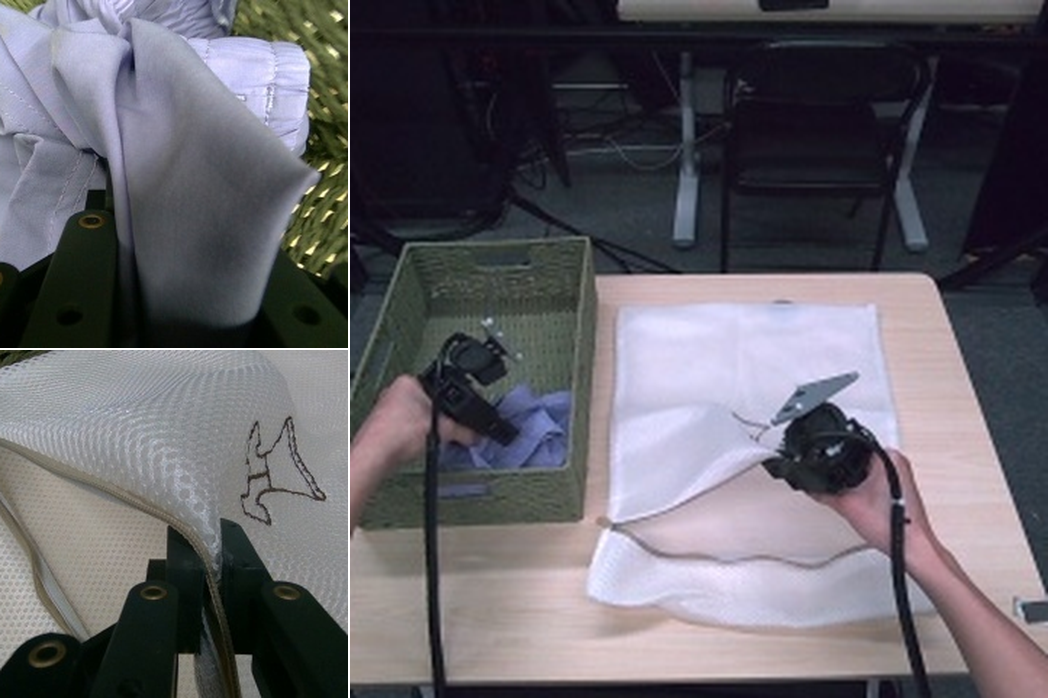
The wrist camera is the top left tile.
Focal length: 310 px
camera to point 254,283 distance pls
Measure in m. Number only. 0.062
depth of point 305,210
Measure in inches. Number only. 6.0
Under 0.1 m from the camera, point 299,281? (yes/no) yes
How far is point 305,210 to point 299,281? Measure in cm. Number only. 9.3
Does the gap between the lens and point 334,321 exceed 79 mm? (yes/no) no
